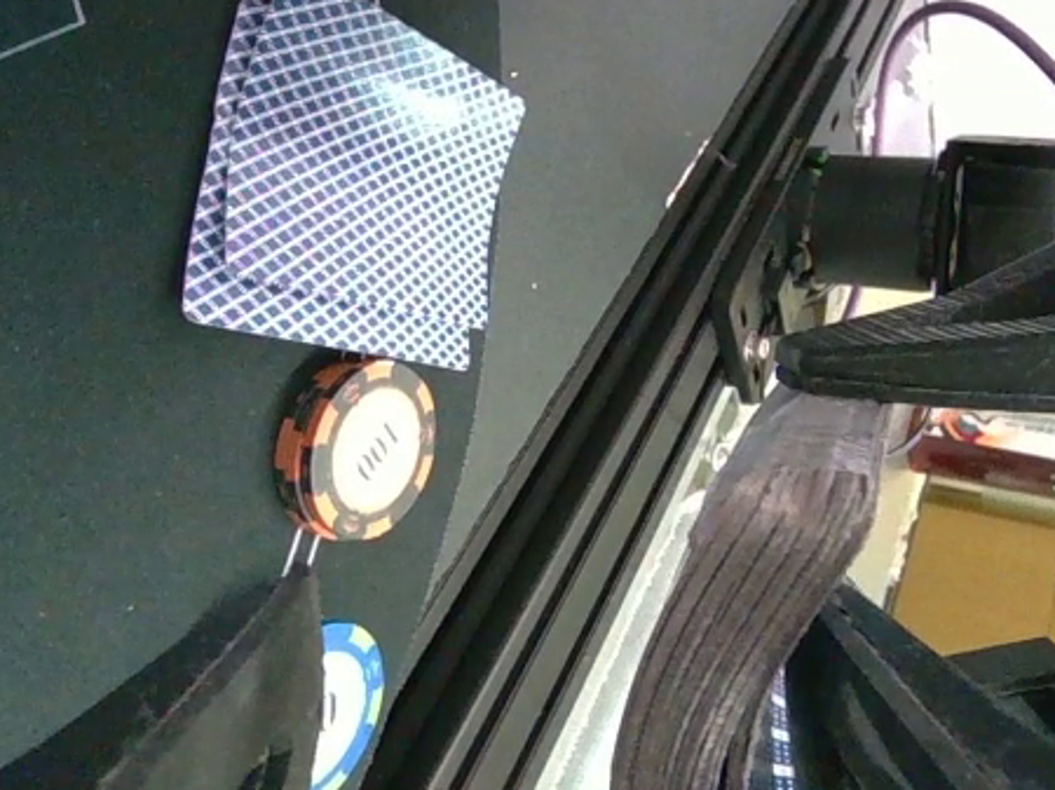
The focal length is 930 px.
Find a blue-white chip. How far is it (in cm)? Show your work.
Pixel: (350, 655)
Opposite edges: (342, 786), (357, 625)
Size in pixels = sqrt((357 - 342)**2 + (786 - 625)**2) = 162 px
Physical size ~ 3.6 cm
Distance = focal length * physical size / size in pixels = 930 * 3.6 / 162 = 20.7 cm
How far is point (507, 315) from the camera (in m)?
0.261
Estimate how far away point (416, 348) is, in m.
0.216
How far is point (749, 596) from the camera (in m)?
0.074
